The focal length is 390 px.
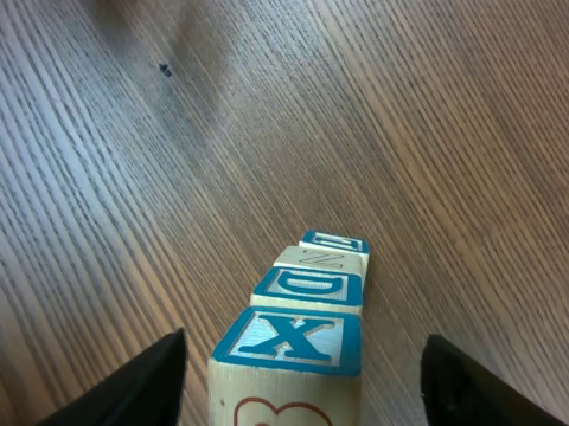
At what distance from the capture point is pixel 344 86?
0.587ft

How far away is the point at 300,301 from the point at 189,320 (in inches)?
4.90

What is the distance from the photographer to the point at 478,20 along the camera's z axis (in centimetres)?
16.4

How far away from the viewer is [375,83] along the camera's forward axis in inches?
6.93

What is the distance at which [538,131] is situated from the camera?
0.164 metres

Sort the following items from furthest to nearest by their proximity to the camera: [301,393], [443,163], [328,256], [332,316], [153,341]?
[153,341] → [443,163] → [328,256] → [332,316] → [301,393]

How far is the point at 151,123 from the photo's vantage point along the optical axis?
0.652ft

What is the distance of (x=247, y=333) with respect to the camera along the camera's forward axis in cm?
8.9

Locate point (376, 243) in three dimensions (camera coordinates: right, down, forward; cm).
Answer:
(4.5, 1.5, 18.4)

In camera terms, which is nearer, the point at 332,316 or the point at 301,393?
the point at 301,393

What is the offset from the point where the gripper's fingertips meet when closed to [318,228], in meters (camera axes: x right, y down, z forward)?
(0.012, -0.027, 0.093)

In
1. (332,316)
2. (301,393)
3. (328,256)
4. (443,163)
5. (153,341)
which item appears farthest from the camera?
(153,341)

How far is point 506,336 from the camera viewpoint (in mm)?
176

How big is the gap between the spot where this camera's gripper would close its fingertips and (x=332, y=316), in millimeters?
11

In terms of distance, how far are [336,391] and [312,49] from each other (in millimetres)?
154

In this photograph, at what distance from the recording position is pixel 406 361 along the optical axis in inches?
7.37

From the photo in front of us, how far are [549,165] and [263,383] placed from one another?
161mm

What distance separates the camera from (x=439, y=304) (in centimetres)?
18.1

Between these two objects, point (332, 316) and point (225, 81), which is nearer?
point (332, 316)

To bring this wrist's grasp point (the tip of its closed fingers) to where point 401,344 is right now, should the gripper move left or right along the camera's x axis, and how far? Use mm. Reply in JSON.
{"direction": "right", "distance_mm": 53}

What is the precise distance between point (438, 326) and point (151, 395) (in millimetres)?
147

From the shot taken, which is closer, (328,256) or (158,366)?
(158,366)

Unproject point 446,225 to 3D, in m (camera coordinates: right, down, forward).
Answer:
(0.076, 0.006, 0.176)

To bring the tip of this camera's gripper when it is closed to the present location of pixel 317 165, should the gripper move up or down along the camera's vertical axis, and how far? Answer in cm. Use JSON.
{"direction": "up", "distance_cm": 5.8}

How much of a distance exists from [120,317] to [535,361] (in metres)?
0.213

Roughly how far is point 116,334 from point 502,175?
0.704 feet

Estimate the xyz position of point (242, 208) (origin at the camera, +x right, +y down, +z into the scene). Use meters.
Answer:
(-0.021, -0.002, 0.194)
